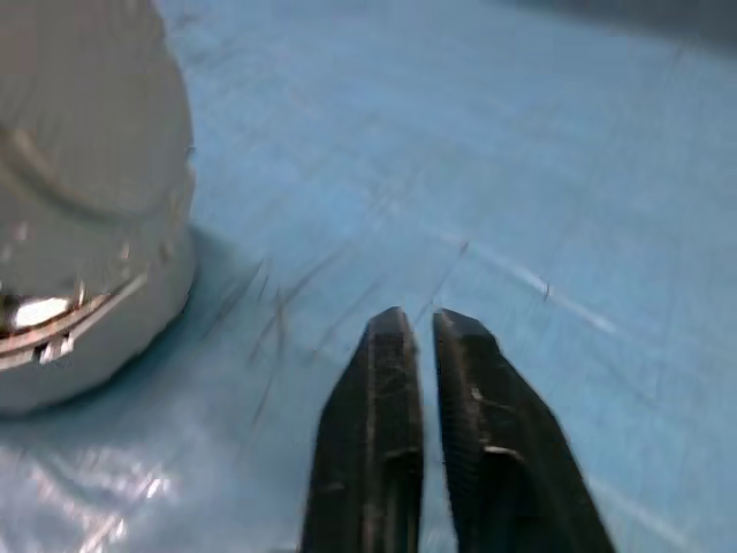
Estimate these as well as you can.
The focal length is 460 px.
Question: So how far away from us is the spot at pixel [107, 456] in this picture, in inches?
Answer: approx. 5.3 in

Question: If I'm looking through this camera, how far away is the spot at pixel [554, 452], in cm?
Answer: approx. 6.3 cm

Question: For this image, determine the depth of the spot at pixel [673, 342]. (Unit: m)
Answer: approx. 0.166 m

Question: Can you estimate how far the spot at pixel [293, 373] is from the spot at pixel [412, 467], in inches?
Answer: approx. 3.8 in

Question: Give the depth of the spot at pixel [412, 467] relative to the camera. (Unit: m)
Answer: approx. 0.061 m

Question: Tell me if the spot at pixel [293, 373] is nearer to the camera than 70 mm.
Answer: nope

